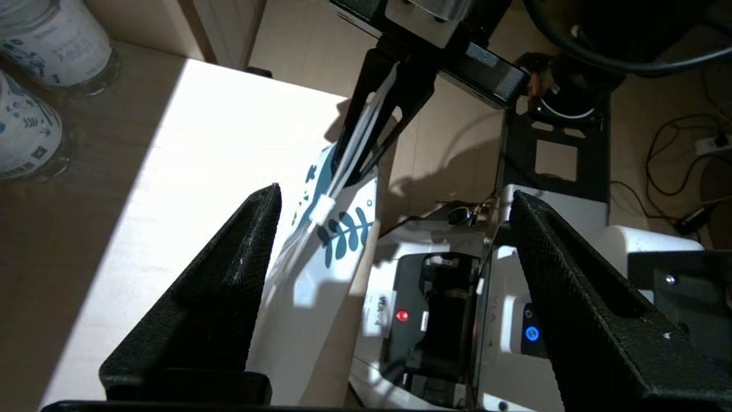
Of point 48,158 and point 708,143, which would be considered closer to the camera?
point 48,158

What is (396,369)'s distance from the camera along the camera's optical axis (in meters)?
0.770

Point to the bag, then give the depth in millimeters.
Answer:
[320, 258], 203 millimeters

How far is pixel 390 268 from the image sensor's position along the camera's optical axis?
823mm

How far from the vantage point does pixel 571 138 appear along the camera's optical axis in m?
0.524

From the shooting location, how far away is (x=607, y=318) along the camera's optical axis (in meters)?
0.077

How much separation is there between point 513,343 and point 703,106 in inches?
59.39

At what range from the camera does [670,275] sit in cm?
22.5

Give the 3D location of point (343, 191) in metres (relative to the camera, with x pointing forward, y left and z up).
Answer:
(0.216, 0.012, 0.011)

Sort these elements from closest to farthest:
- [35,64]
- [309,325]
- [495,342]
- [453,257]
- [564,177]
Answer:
[309,325] < [35,64] < [495,342] < [564,177] < [453,257]

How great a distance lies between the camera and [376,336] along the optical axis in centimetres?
77.8

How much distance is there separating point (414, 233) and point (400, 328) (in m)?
0.210

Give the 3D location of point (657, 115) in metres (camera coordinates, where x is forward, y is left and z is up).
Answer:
(1.301, -1.039, 0.339)

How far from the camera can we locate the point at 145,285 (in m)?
0.290

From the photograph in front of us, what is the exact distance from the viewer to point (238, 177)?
0.322 meters

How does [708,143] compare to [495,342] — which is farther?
[708,143]

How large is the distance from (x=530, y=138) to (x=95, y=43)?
0.500 meters

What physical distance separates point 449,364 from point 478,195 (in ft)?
1.715
